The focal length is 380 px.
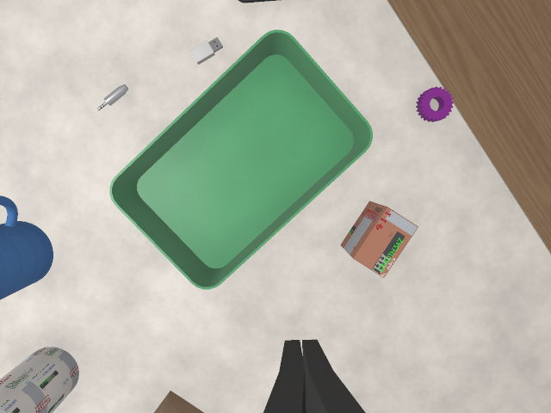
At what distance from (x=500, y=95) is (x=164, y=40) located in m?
1.059

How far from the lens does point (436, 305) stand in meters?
0.479

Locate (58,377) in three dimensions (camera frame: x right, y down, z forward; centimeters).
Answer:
(-24.6, 19.3, 43.4)

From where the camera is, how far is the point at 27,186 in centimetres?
45.4

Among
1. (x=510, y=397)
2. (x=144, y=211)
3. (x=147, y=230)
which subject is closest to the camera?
(x=147, y=230)

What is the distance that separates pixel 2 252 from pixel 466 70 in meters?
1.198

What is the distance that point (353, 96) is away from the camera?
1.481 ft

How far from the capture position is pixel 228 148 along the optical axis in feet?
1.481

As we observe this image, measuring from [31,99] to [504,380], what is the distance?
0.674 m

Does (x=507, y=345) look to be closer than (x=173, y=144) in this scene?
No

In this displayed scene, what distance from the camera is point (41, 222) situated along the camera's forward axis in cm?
45.9

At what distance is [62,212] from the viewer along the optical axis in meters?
0.458

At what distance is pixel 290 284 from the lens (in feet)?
1.551

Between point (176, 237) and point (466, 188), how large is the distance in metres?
0.354

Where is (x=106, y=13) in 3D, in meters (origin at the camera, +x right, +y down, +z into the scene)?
(-0.193, -0.220, 0.436)

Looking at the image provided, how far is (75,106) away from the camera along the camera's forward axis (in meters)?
0.446

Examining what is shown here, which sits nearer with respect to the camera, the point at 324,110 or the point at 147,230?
the point at 147,230
